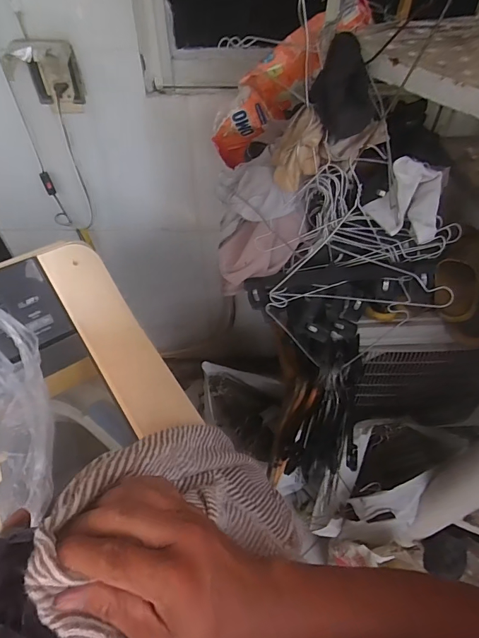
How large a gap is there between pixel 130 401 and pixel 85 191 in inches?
27.36

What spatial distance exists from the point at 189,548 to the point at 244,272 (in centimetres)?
49.8

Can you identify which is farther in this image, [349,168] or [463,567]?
[463,567]

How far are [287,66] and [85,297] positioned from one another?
516 millimetres

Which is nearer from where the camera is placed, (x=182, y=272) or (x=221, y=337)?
(x=182, y=272)

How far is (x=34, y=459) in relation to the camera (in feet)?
1.401

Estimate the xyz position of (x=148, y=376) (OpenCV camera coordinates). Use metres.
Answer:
(-0.127, 0.081, 0.565)

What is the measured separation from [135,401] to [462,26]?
2.751 ft

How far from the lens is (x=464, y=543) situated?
3.725 ft

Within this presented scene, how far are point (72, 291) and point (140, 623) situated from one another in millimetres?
448

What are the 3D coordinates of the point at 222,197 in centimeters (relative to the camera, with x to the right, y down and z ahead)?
(-3.0, -21.3, 70.4)

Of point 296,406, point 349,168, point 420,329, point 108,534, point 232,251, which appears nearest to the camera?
point 108,534

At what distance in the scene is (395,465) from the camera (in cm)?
120.2

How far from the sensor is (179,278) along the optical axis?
1319 mm

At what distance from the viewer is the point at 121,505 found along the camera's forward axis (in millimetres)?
246

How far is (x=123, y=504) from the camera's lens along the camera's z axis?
247mm

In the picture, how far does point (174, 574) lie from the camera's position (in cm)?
22.8

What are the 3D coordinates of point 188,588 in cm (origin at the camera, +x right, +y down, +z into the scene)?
(-2.9, 15.4, 22.9)

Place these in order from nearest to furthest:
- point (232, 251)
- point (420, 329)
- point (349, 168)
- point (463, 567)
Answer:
point (349, 168) < point (232, 251) < point (420, 329) < point (463, 567)

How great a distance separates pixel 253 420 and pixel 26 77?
1.006 m

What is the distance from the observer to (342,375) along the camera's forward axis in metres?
0.803

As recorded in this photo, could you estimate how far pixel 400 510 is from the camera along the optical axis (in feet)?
3.328

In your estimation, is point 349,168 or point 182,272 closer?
point 349,168
